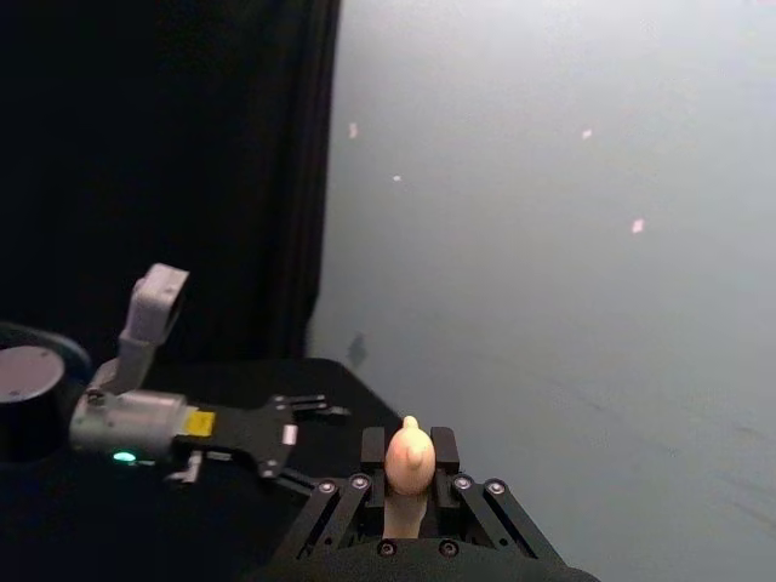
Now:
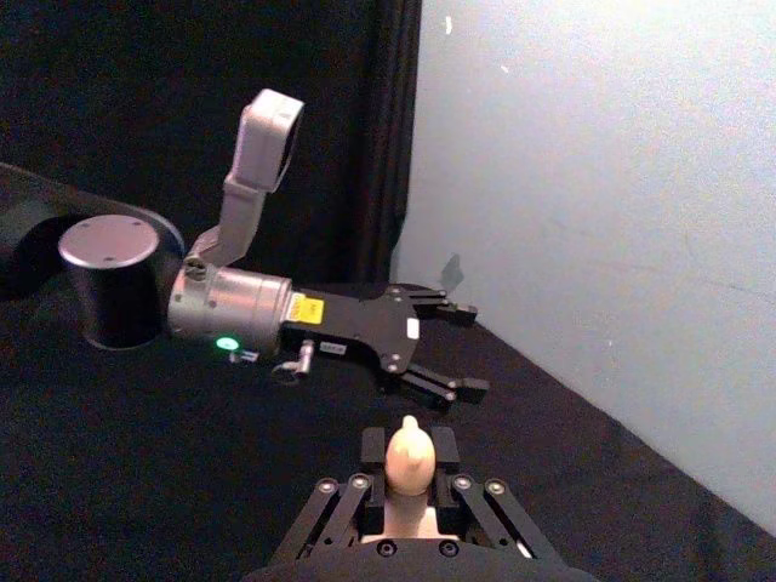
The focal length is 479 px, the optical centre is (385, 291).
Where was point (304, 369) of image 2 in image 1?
[192, 478]
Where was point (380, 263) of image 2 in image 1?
[296, 338]
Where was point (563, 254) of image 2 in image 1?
[444, 344]
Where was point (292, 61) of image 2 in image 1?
[212, 157]
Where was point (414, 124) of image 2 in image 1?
[326, 212]
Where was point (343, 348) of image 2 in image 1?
[228, 455]
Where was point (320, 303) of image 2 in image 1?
[210, 416]
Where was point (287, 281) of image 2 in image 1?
[181, 398]
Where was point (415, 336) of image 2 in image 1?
[291, 441]
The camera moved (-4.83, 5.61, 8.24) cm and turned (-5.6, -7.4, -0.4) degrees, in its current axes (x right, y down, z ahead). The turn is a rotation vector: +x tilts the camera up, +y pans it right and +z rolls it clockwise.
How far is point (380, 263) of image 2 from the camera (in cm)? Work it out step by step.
Match in image 1: (296, 338)
Lens distortion: small
Without the rotation = (296, 338) rotated by (5.6, 7.4, 0.4) degrees = (359, 290)
Shift in y = 290 - 263 = 27 px
Pixels from centre = 290 - 291 = -1 px
Depth = (focal length * move down - pixels from centre * move ahead) / shift = (479 * 5.61 - (-1) * 8.24) / 27 = (2687.19 - (-8.24)) / 27 = 2695.43 / 27 = 99.8 cm
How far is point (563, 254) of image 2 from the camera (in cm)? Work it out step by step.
Match in image 1: (444, 344)
Lens distortion: small
Without the rotation = (444, 344) rotated by (5.6, 7.4, 0.4) degrees = (507, 298)
Shift in x = 507 - 563 = -56 px
Pixels from centre = 507 - 385 = 122 px
Depth = (focal length * move right - pixels from centre * move ahead) / shift = (479 * (-4.83) - 122 * 8.24) / (-56) = (-2313.57 - 1005.28) / (-56) = -3318.85 / (-56) = 59.3 cm
